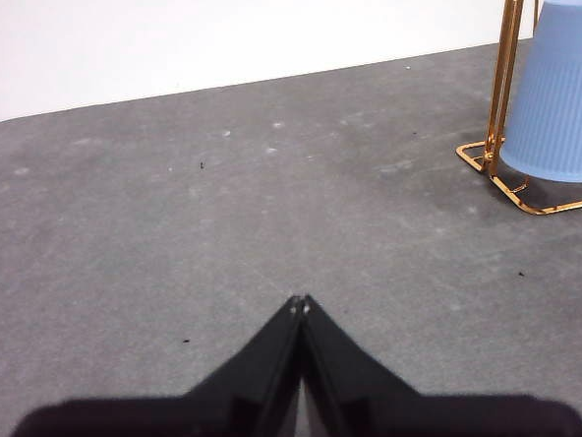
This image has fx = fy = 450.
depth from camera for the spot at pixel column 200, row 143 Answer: ~21.1 in.
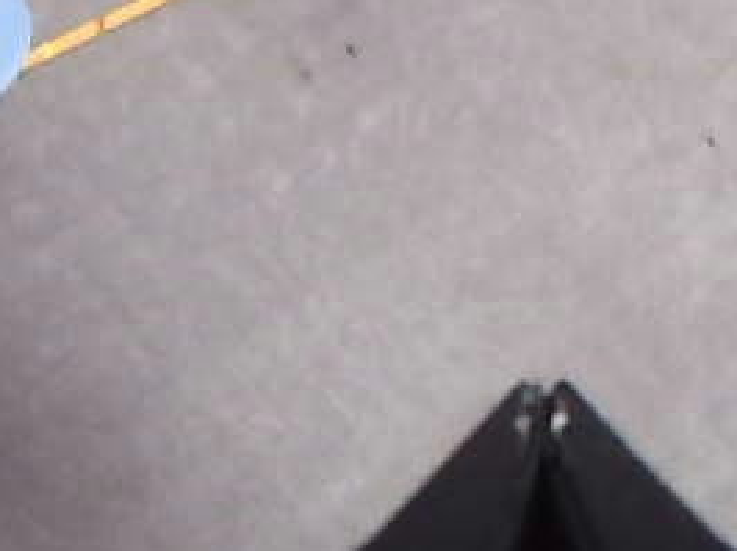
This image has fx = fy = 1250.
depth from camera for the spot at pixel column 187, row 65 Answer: ~20.2 in.
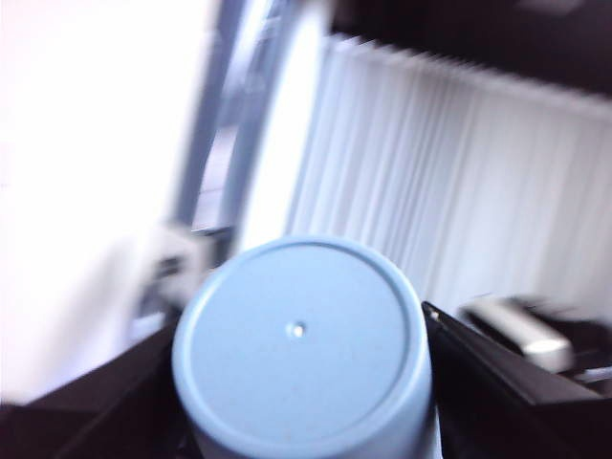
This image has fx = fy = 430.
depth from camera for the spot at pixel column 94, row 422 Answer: ~3.0 in.
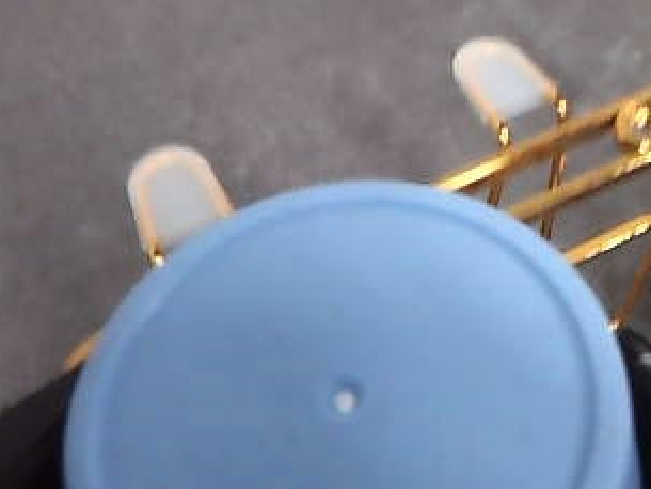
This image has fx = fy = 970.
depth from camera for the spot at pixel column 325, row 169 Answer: ~16.7 in.
